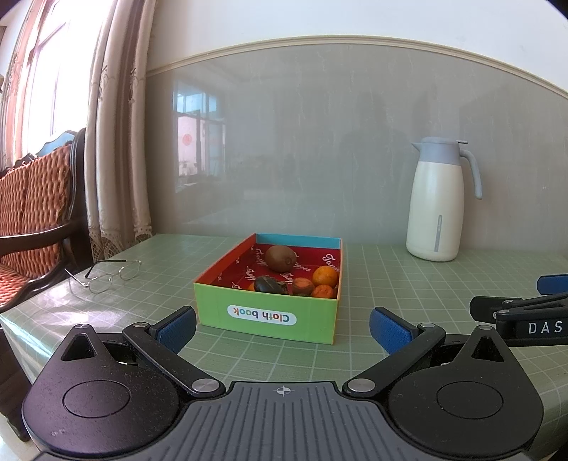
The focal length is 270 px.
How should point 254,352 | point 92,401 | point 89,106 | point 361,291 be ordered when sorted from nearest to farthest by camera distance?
point 92,401 → point 254,352 → point 361,291 → point 89,106

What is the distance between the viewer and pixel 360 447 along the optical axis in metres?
0.039

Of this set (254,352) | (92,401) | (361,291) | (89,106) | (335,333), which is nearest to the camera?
(92,401)

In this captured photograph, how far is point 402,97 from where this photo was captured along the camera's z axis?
529mm

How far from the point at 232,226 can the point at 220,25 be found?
621 mm

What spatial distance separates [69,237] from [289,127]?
74.2 centimetres

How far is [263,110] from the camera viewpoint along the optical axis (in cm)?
61.6

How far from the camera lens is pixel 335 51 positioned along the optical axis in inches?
20.90

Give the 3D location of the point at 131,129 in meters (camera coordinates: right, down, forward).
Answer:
(-0.442, -0.337, 0.623)

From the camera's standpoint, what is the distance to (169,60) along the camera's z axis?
62.6cm

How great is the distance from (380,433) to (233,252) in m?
0.380

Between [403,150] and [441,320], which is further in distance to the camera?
[403,150]

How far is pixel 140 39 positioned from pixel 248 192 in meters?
0.614

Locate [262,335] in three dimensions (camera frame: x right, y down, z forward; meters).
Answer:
(-0.024, 0.102, 0.288)

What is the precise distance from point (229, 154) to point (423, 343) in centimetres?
67.6

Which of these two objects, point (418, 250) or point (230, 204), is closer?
point (418, 250)

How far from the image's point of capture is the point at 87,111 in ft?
1.802

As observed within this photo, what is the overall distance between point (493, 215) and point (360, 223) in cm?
38.2

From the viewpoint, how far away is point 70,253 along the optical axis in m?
0.652

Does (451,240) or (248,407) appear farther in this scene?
(451,240)

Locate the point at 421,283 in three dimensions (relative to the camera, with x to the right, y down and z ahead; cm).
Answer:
(23.5, 6.5, 40.9)

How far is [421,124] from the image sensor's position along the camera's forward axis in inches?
21.14

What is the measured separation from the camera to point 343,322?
31.5 centimetres
